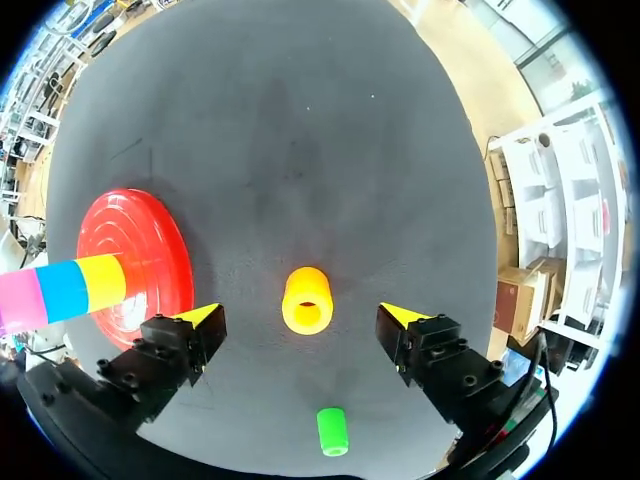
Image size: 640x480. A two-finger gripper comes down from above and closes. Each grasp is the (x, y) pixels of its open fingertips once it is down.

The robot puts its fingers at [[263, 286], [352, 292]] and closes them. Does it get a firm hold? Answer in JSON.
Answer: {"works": true}

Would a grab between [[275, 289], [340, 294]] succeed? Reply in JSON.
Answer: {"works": true}

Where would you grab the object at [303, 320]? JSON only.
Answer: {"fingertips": [[270, 292], [345, 293]]}

